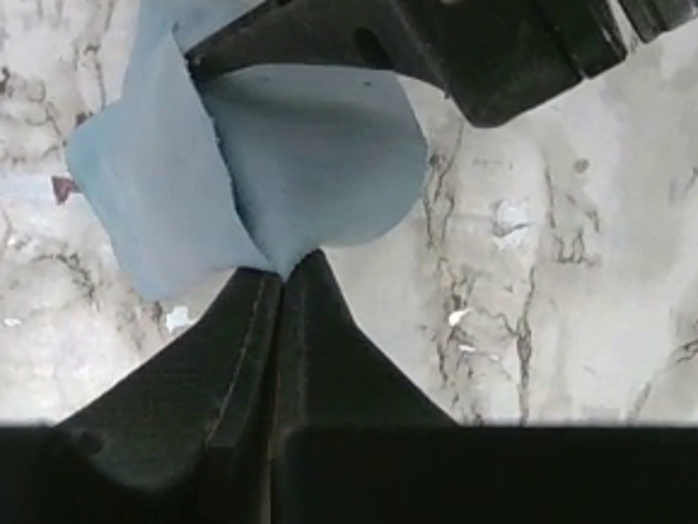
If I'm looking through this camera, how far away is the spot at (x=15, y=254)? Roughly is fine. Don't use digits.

Twenty-five centimetres

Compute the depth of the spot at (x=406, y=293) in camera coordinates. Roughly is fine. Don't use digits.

Twenty-seven centimetres

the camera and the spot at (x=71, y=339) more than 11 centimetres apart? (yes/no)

Yes

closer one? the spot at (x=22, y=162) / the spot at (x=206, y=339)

The spot at (x=206, y=339)

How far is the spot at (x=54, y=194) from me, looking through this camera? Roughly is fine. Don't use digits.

Twenty-five centimetres

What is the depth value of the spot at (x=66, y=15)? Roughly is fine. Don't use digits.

Twenty-four centimetres

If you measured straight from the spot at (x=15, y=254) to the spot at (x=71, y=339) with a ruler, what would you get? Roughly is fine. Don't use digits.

Three centimetres

